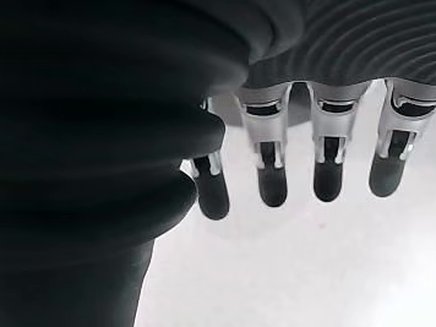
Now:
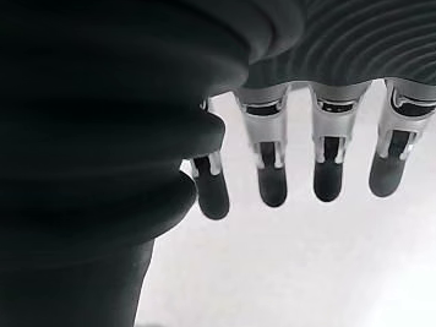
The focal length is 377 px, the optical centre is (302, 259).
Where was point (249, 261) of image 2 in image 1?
[241, 294]
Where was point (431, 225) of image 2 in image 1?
[420, 255]
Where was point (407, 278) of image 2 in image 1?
[398, 308]
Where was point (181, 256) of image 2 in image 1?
[174, 291]
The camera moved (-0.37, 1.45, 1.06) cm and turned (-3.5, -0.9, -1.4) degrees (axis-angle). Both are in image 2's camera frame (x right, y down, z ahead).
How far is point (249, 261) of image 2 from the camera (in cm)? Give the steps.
In image 1: (241, 294)
Lens distortion: small
Without the rotation = (241, 294) rotated by (3.5, 0.9, 1.4) degrees = (247, 269)
Disparity in y = 269 - 261 = 8 px, too small to triangulate
Estimated depth ≈ 62.0 cm
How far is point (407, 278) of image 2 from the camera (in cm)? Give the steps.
In image 1: (398, 308)
Lens distortion: small
Without the rotation = (398, 308) rotated by (3.5, 0.9, 1.4) degrees = (403, 287)
Disparity in y = 287 - 278 = 9 px, too small to triangulate
Estimated depth ≈ 60.4 cm
